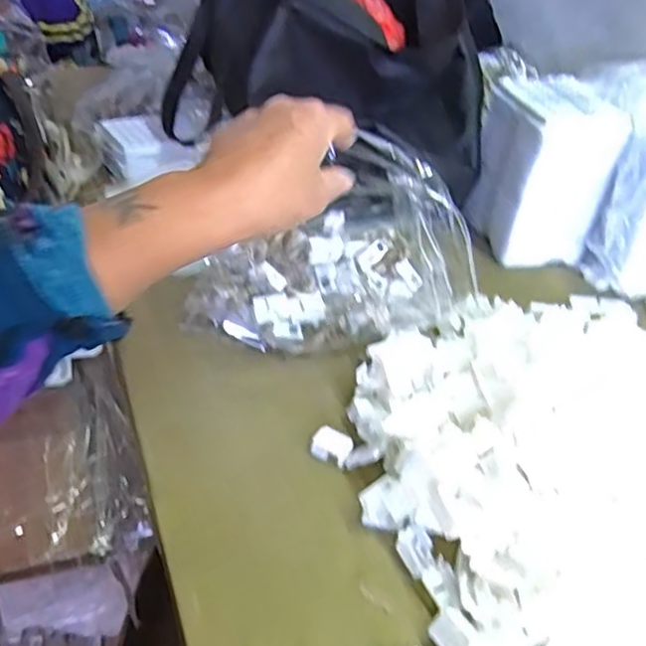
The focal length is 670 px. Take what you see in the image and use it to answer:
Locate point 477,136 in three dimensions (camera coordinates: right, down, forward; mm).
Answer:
(168, -202, 731)

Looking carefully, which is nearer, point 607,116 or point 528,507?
point 528,507

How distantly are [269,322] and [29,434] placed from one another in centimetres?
19.9

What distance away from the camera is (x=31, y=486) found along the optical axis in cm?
46.8

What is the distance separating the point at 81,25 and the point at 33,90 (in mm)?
435

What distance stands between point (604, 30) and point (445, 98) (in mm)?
308

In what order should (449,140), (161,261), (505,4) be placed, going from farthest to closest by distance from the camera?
1. (505,4)
2. (449,140)
3. (161,261)

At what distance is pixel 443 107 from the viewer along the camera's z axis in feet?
2.47

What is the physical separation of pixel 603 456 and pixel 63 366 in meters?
0.39

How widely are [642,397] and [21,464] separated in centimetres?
45.2

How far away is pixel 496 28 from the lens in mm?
1051

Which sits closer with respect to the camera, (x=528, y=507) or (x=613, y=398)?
(x=528, y=507)

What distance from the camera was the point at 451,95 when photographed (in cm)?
75.0

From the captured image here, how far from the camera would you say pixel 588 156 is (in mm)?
654

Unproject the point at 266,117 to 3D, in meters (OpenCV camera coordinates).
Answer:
(-0.033, -0.121, 0.399)

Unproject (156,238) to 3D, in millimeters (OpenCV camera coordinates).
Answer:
(-87, -44, 350)

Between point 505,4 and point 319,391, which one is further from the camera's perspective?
point 505,4

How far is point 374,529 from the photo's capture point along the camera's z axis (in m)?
0.42

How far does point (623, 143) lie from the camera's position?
2.113 ft

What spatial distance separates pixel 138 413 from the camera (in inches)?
19.10

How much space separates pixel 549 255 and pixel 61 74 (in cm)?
81.0

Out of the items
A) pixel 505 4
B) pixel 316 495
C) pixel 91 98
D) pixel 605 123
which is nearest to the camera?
pixel 316 495

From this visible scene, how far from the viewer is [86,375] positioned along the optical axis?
1.754 feet
